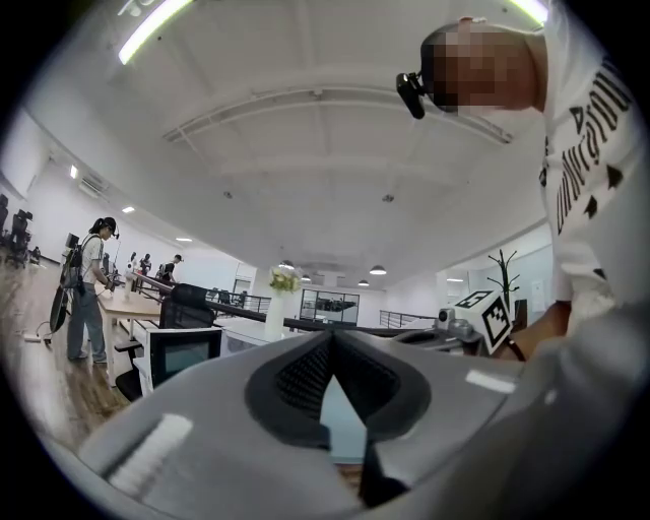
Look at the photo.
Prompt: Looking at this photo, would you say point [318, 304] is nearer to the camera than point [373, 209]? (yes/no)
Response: no

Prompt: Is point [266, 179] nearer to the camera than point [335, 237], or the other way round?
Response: point [266, 179]

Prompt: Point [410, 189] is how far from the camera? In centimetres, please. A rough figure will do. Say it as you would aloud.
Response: two hundred seventy-three centimetres

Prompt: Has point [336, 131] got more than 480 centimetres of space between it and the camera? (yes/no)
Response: no

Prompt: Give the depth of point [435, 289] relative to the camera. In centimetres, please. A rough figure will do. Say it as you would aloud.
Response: three hundred sixty-two centimetres

